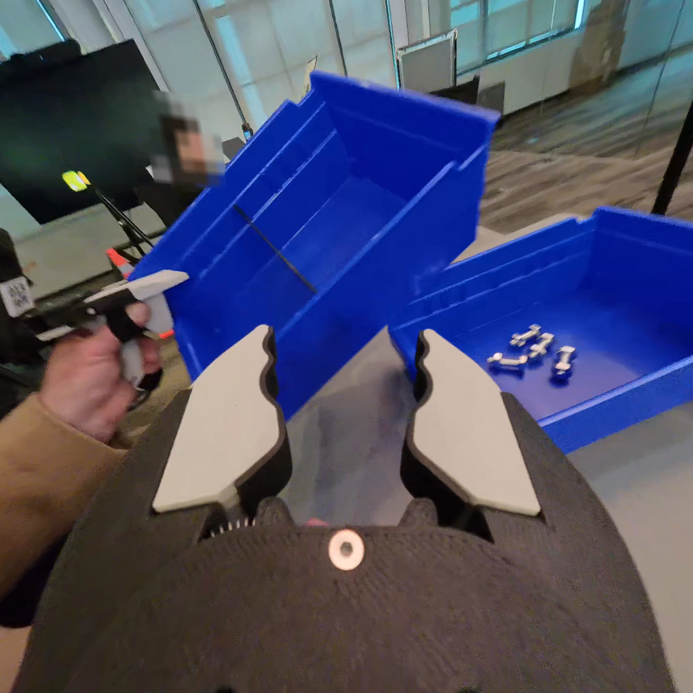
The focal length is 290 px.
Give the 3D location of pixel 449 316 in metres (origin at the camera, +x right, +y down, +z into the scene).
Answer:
(0.134, -0.039, 0.378)

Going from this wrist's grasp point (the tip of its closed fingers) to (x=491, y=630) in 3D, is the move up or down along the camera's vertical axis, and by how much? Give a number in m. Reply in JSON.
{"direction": "down", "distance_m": 0.048}

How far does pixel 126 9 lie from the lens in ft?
10.223

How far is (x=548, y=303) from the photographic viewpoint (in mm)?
398

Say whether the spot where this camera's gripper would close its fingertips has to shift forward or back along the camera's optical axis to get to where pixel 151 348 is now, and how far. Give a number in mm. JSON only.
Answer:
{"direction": "forward", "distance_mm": 192}

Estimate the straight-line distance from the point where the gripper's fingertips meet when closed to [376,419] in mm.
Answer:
218

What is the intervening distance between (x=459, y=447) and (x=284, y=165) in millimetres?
331

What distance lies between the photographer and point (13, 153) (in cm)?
260.9

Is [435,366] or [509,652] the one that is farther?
[435,366]

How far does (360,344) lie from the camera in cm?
24.4

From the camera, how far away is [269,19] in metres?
3.509

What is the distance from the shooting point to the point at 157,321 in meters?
0.313

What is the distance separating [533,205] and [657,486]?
2.679m

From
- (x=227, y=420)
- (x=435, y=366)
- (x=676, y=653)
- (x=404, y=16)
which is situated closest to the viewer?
(x=227, y=420)

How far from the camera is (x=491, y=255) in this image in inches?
13.79

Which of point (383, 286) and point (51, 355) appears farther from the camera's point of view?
point (51, 355)

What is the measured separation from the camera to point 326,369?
240mm

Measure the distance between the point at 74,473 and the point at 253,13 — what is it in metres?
5.222

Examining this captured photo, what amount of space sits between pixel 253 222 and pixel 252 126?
485.4 centimetres

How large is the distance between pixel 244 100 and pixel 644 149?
441.5 centimetres

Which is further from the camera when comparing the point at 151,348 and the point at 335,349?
the point at 151,348

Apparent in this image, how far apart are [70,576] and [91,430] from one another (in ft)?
1.052

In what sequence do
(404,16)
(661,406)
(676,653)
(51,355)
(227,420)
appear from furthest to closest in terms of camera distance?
(404,16) → (51,355) → (661,406) → (676,653) → (227,420)

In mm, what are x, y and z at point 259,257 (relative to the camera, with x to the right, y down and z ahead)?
(-104, -106, 348)

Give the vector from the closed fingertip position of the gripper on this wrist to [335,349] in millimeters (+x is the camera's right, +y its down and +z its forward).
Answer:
(-9, 10, 83)

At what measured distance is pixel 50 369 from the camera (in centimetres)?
28.0

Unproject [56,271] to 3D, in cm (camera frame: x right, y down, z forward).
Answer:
(-401.0, -104.2, 402.5)
